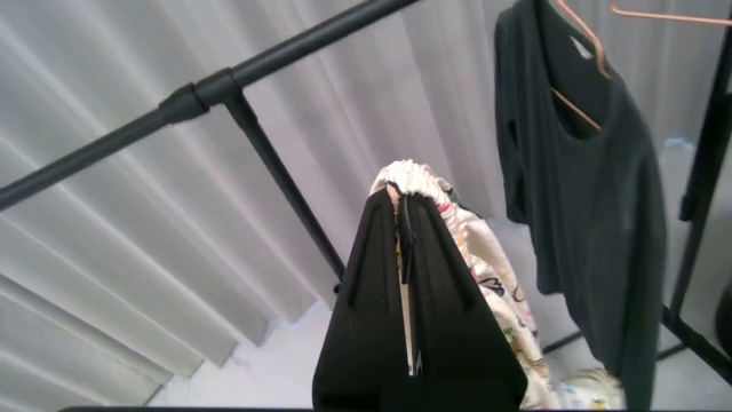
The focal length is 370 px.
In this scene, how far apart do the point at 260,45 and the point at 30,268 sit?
3.150 feet

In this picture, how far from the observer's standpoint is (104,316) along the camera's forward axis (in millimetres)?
1275

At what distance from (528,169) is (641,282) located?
0.270 meters

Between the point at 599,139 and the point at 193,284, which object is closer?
the point at 599,139

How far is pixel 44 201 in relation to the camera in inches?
39.59

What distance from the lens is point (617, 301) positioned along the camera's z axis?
19.56 inches

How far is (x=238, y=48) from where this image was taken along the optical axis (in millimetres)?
938

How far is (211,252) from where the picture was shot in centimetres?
130.4

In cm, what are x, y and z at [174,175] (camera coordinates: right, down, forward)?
(-55.9, -9.3, 108.8)

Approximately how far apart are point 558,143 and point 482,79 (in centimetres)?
67.8

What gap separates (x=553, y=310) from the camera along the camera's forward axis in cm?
122.4

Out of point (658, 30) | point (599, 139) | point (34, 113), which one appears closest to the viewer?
point (599, 139)

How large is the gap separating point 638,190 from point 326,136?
903 millimetres

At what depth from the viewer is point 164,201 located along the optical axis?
1.132m

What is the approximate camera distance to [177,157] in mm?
1065

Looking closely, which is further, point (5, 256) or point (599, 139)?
point (5, 256)

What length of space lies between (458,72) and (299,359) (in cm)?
119.8

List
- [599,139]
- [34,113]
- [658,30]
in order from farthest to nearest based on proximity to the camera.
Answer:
[658,30] > [34,113] > [599,139]

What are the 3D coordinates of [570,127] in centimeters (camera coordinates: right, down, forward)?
(28.5, -11.0, 50.6)

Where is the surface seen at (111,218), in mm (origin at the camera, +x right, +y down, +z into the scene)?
(-744, 32, 1080)

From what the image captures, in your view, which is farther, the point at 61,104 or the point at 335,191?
the point at 335,191

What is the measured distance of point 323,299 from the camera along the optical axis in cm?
152.6

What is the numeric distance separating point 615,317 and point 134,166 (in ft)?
3.813
